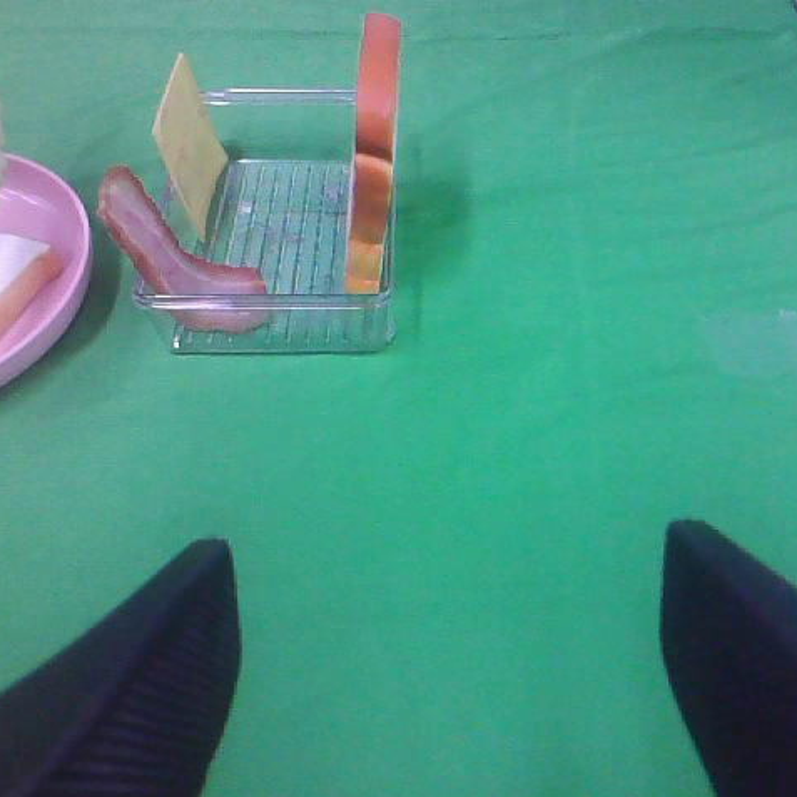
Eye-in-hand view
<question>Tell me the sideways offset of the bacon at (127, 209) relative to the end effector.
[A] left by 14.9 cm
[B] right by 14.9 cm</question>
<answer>A</answer>
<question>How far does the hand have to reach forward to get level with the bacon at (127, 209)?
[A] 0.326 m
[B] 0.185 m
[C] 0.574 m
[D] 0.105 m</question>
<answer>A</answer>
